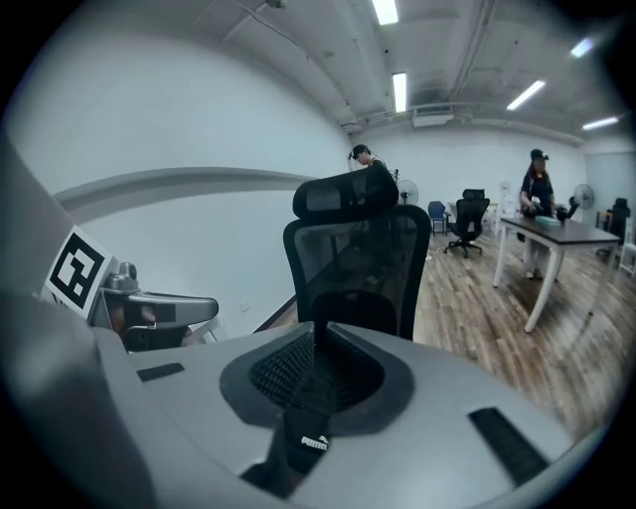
Please report the distance between the lens and the spot at pixel (202, 266). A rough figure will do. ~0.89 m
depth of the spot at pixel (408, 123)
A rough figure will do. ~2.86 m
Based on this photo, what's the distance between the spot at pixel (202, 266) and the spot at pixel (417, 326)? A rough figure will do. ~1.68 m
Along the viewing direction, how far away is the spot at pixel (404, 276)? A rough figure will do. ~0.42 m
